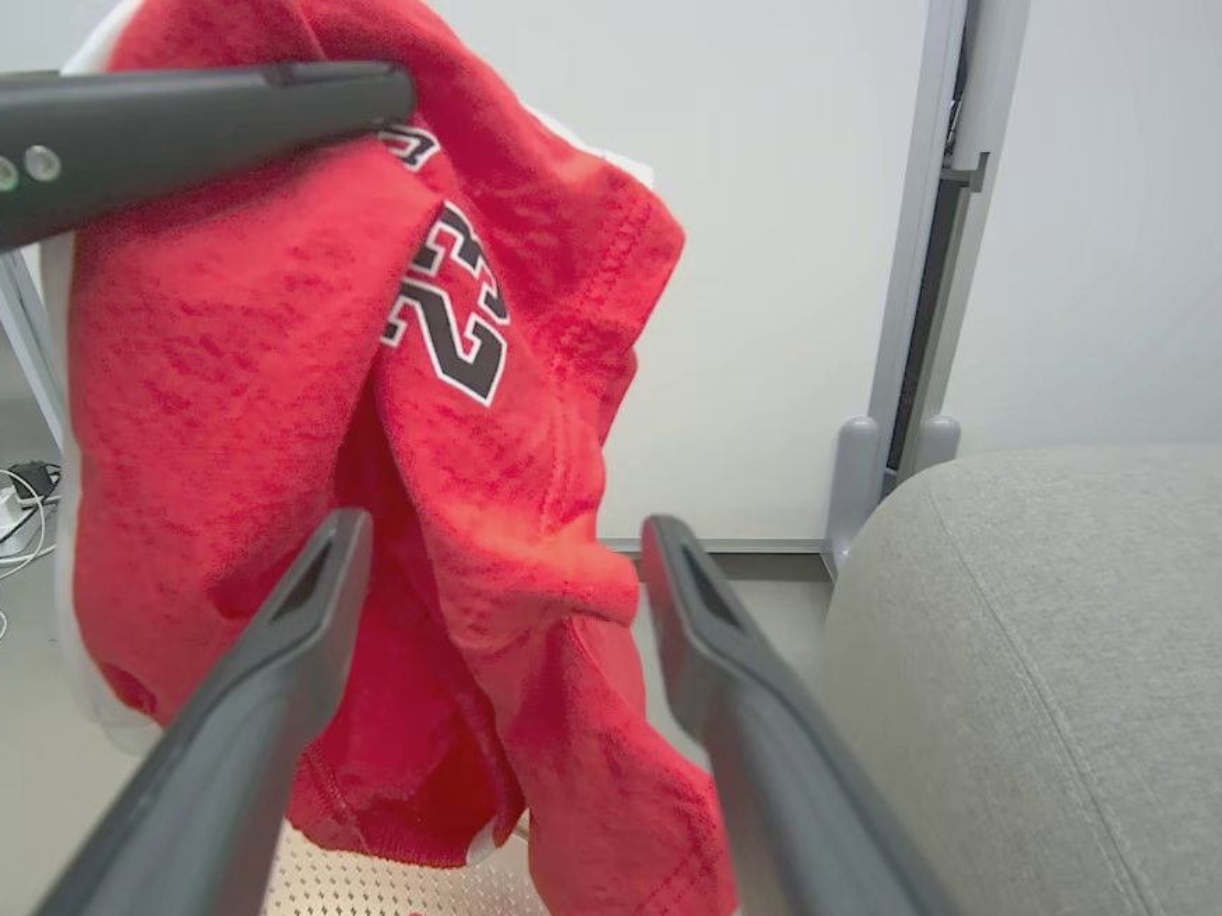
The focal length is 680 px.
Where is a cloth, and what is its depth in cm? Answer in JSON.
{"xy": [358, 316], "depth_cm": 11.3}
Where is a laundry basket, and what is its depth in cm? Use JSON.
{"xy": [340, 898], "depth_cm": 52.3}
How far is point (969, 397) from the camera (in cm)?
70.4
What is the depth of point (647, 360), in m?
0.736
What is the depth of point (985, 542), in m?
0.379
